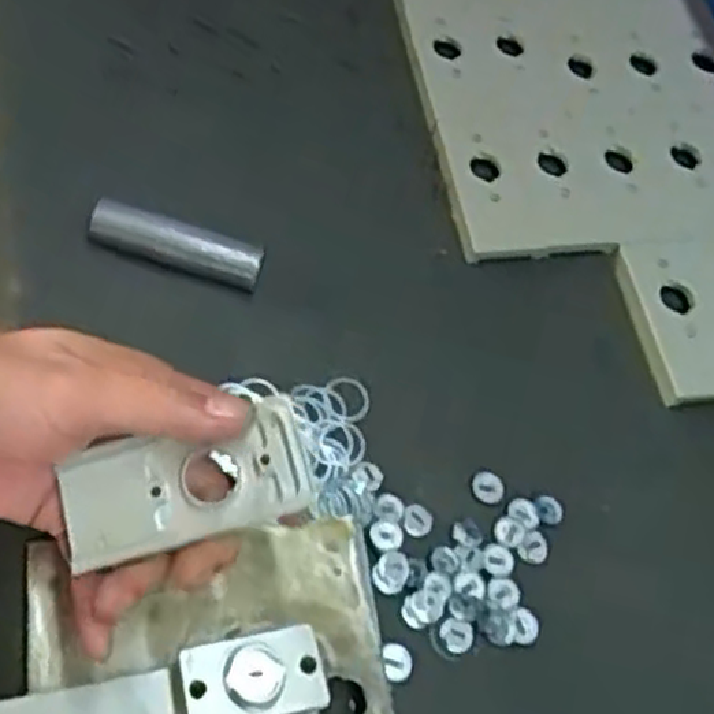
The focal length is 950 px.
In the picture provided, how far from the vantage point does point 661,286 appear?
0.554 meters

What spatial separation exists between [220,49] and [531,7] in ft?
0.699

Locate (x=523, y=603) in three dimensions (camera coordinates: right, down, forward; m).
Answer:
(0.074, 0.111, 0.469)

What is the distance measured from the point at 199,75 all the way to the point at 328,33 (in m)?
0.089

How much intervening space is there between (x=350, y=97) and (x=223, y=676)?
35.8 centimetres

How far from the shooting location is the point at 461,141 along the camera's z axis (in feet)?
1.863

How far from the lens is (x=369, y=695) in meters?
0.420

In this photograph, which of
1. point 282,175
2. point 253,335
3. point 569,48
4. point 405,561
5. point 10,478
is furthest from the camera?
point 569,48

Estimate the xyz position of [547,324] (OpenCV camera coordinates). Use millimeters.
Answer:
(103, -20, 538)

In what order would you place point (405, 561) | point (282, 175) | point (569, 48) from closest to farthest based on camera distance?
1. point (405, 561)
2. point (282, 175)
3. point (569, 48)

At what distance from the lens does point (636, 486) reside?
51.0 centimetres

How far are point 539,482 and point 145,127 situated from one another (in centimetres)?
30.2

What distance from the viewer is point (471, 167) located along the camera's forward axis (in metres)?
0.566

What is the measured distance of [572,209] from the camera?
56.0cm

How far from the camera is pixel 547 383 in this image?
0.522 meters

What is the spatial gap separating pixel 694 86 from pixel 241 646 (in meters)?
0.461

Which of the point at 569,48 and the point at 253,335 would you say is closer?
the point at 253,335

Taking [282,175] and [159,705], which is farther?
[282,175]

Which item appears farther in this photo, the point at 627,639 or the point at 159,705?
the point at 627,639

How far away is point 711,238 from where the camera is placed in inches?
22.17

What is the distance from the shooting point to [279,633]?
381mm

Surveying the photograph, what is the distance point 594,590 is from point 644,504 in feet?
0.173

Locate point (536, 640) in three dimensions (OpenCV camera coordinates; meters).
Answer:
(0.079, 0.126, 0.464)
